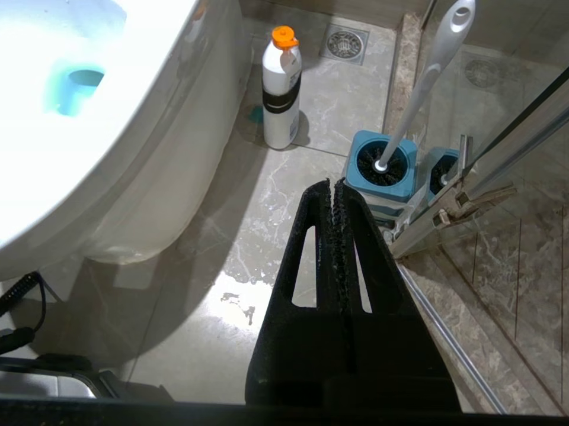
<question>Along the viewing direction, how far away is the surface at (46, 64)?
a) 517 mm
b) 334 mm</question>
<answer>a</answer>
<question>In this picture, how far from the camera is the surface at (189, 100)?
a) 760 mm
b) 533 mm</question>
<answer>b</answer>
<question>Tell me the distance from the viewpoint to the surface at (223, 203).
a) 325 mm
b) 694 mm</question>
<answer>b</answer>
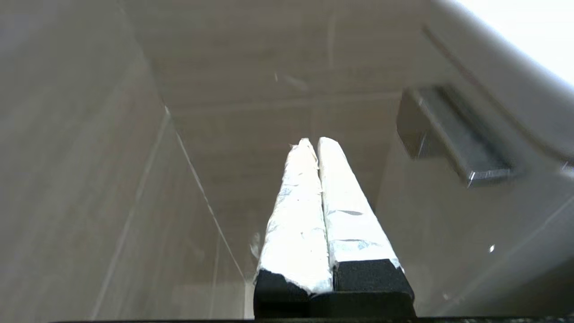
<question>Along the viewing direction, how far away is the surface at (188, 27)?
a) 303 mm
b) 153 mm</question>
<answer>a</answer>
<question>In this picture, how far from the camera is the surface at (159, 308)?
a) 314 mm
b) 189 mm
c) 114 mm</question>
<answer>a</answer>
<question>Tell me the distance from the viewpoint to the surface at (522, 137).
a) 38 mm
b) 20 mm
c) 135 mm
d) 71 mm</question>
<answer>c</answer>
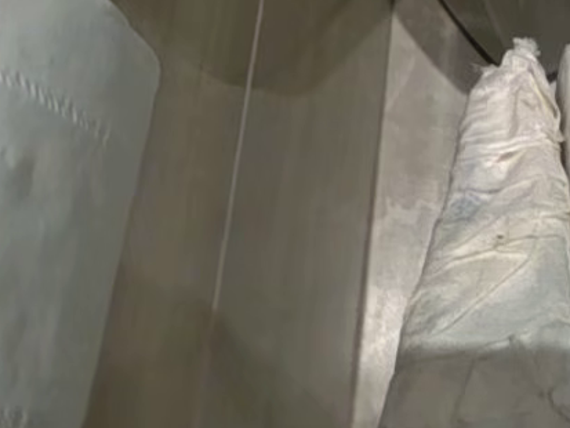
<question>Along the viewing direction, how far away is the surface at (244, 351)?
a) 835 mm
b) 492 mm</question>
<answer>b</answer>
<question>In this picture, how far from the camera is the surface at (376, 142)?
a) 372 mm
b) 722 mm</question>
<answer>b</answer>
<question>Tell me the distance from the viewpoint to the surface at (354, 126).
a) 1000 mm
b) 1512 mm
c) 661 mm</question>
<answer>c</answer>
